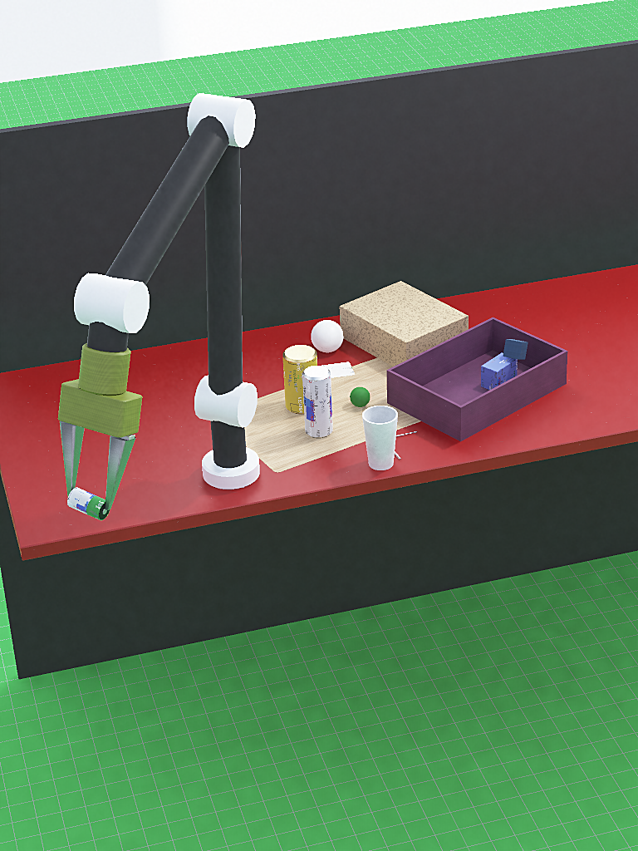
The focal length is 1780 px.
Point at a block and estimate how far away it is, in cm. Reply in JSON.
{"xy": [515, 349], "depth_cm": 348.8}
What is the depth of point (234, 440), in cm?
321.3
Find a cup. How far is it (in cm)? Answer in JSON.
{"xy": [380, 435], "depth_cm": 323.2}
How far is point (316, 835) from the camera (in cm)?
374.4
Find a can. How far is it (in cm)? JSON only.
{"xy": [317, 401], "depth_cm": 333.5}
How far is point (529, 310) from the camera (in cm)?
378.7
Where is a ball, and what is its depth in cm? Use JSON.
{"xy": [326, 336], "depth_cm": 362.0}
